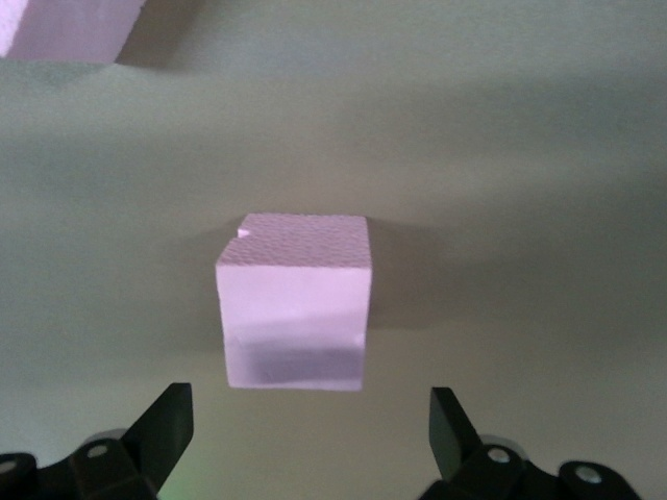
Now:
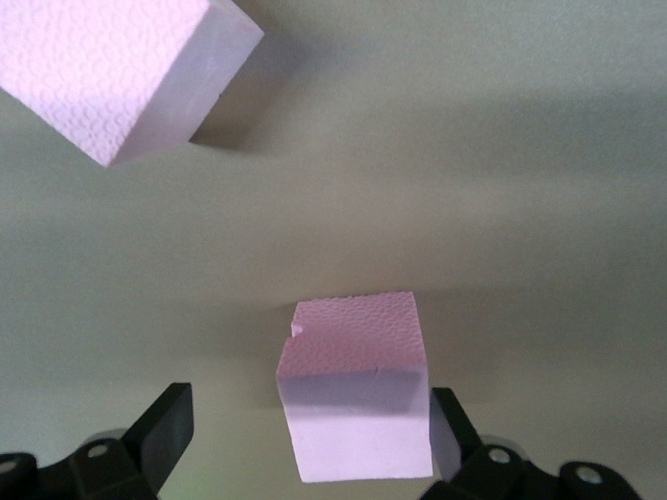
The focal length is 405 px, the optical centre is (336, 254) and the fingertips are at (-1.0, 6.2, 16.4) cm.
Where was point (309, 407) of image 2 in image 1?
[246, 303]
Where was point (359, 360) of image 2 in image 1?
[304, 262]
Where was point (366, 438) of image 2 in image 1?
[301, 341]
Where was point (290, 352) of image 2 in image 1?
[234, 248]
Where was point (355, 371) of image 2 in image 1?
[299, 269]
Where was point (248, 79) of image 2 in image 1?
out of view
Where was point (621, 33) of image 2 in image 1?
out of view
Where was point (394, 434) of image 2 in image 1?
[329, 340]
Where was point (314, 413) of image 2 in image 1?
[250, 309]
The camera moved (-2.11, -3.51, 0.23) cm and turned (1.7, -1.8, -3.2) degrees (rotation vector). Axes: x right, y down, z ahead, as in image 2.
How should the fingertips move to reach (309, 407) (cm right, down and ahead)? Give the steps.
In image 1: (246, 303)
Lens distortion: small
Without the rotation = (246, 303) rotated by (-1.7, 1.8, 3.2) degrees = (256, 310)
Disparity in y = 310 - 407 = -97 px
Pixels from centre = 310 - 254 = 56 px
Depth = (focal length * move down - pixels from centre * move ahead) / disparity = (405 * (-3.51) - 56 * 0.23) / (-97) = (-1421.55 - 12.88) / (-97) = -1434.43 / (-97) = 14.8 cm
Right of the camera = (x - centre x) * depth / focal length = (309 - 336) * 14.8 / 405 = -1.0 cm
Down from the camera = (y - centre y) * depth / focal length = (407 - 254) * 14.8 / 405 = 5.6 cm
Offset = (right, down, depth) - fingertips = (-1.0, 5.6, 14.8) - (-1.0, 6.2, 16.4) = (0.0, -0.6, -1.6) cm
Would the fingertips close on that exact spot? yes
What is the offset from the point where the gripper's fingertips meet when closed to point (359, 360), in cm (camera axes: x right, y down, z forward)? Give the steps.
In image 1: (304, 262)
Lens distortion: small
Without the rotation = (304, 262) rotated by (-1.7, 1.8, 3.2) degrees = (316, 273)
Disparity in y = 273 - 360 = -87 px
Pixels from centre = 273 - 254 = 19 px
Depth = (focal length * move down - pixels from centre * move ahead) / disparity = (405 * (-3.51) - 19 * 0.23) / (-87) = (-1421.55 - 4.37) / (-87) = -1425.92 / (-87) = 16.4 cm
Right of the camera = (x - centre x) * depth / focal length = (359 - 336) * 16.4 / 405 = 0.9 cm
Down from the camera = (y - centre y) * depth / focal length = (360 - 254) * 16.4 / 405 = 4.3 cm
Offset = (right, down, depth) - fingertips = (0.9, 4.3, 16.4) - (-1.0, 6.2, 16.4) = (1.9, -1.9, 0.0) cm
Would the fingertips close on that exact spot? no
